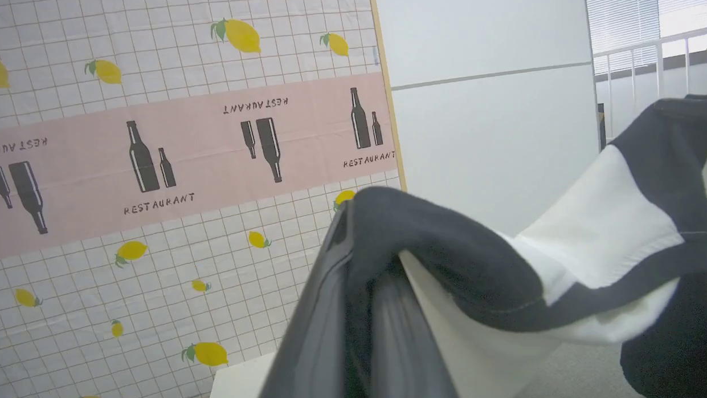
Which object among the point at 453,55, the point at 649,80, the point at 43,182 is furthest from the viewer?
the point at 649,80

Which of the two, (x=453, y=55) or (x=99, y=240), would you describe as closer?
(x=99, y=240)

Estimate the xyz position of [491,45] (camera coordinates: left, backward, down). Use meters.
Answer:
(-0.572, -1.126, -0.635)

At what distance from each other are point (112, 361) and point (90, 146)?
58.4cm

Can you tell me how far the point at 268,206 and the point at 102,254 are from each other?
0.431 m

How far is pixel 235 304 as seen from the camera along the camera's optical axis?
804 millimetres

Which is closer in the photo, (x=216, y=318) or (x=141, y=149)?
(x=141, y=149)

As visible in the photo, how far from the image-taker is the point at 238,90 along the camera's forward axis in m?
0.722

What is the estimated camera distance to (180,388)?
0.796m

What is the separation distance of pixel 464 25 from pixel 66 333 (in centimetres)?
163.5

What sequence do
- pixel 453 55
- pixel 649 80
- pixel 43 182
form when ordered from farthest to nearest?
1. pixel 649 80
2. pixel 453 55
3. pixel 43 182

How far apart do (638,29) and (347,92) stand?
3.380 m

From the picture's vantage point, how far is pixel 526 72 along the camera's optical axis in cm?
119.0

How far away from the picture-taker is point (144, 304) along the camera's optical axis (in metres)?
0.733

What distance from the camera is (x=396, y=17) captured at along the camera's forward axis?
994 mm

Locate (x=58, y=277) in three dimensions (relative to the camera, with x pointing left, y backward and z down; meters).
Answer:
(0.748, -0.663, 0.203)

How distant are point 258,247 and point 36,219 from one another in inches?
21.09

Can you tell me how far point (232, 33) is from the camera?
698 mm

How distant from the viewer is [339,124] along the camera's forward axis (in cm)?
81.5

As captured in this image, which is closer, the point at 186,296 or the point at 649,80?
the point at 186,296

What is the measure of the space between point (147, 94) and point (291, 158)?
389 mm

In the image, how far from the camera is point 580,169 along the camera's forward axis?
129.0 centimetres

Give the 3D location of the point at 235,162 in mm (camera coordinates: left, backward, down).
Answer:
(322, -746, -100)
